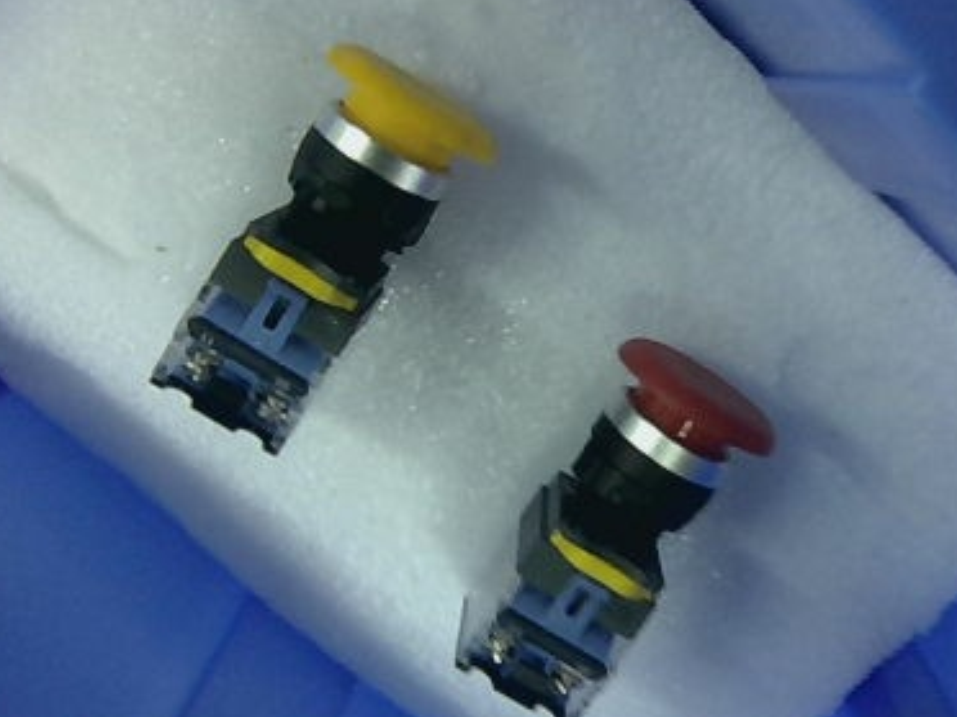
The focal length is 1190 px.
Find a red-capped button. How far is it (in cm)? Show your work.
Location: (683, 397)
Edge pixels: (621, 354), (761, 454)
Apparent size = sqrt((761 - 621)^2 + (454 - 354)^2) = 172 px
Physical size ≈ 3.7 cm
Depth = focal length * physical size / apparent size = 1190 * 3.7 / 172 = 25.6 cm
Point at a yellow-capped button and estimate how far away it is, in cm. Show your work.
Location: (410, 114)
Edge pixels: (347, 81), (487, 163)
Apparent size = sqrt((487 - 347)^2 + (163 - 81)^2) = 162 px
Physical size ≈ 3.1 cm
Depth = focal length * physical size / apparent size = 1190 * 3.1 / 162 = 22.8 cm
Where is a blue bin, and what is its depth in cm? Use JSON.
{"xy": [27, 697], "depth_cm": 21.3}
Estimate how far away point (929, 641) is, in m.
0.287
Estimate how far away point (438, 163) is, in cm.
23.9
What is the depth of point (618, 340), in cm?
27.0
